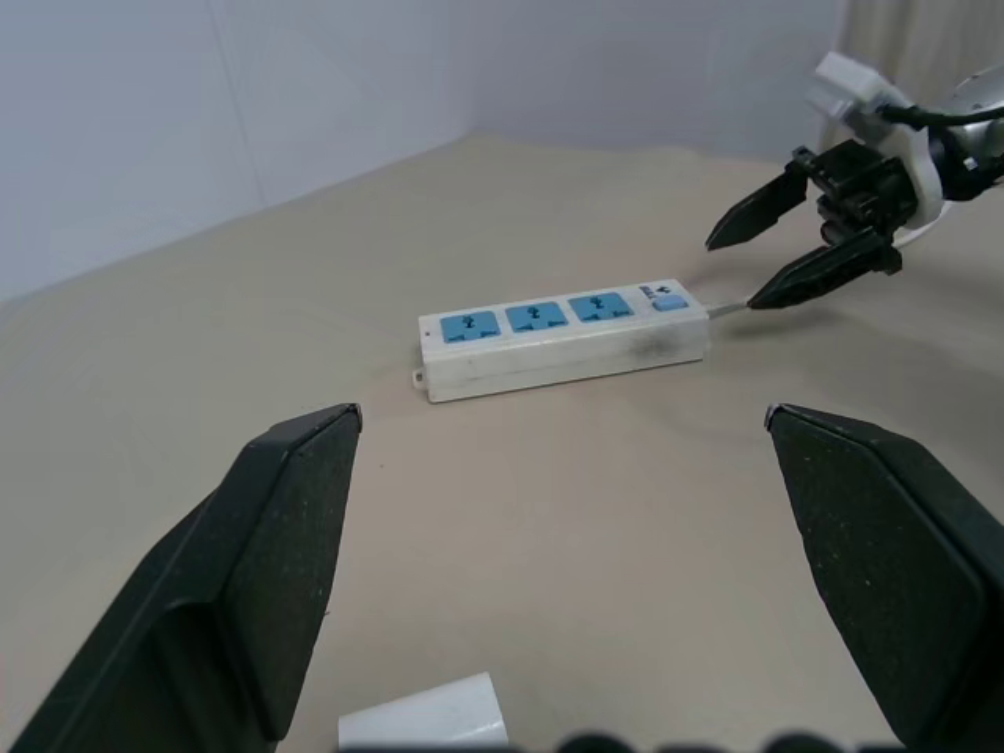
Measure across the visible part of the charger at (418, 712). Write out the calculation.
Actual span: about 4.6 cm
Endpoints: (353, 712), (501, 712)
Apparent span = 501 - 353 = 148 px
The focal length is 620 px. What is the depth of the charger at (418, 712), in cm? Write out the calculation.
Distance from the camera = focal length * actual span / apparent span = 620 * 4.6 / 148 = 19.3 cm
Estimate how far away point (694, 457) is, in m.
0.307
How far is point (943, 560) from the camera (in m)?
0.062
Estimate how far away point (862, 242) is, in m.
0.350
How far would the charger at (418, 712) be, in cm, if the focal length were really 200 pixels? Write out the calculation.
Distance from the camera = focal length * actual span / apparent span = 200 * 4.6 / 148 = 6.2 cm
